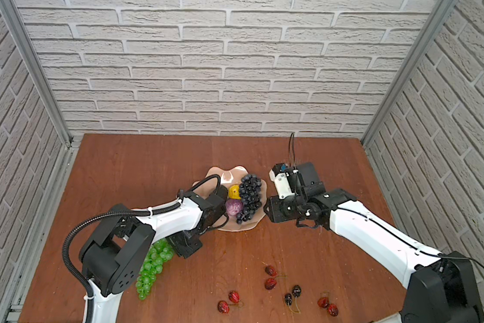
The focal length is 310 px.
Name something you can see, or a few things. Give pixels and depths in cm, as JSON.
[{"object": "dark cherry pair", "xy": [296, 290], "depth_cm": 84.9}]
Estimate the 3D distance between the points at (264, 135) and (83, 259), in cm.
90.3
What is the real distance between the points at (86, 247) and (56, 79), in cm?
75.8
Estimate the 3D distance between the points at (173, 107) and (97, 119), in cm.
30.1
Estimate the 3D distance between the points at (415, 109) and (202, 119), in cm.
71.7
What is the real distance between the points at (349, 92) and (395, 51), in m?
0.18
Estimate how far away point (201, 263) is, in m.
0.92
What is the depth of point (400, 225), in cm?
107.3
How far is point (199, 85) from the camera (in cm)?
110.2
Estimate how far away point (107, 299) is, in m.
0.55
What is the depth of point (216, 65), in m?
1.04
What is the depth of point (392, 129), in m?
1.14
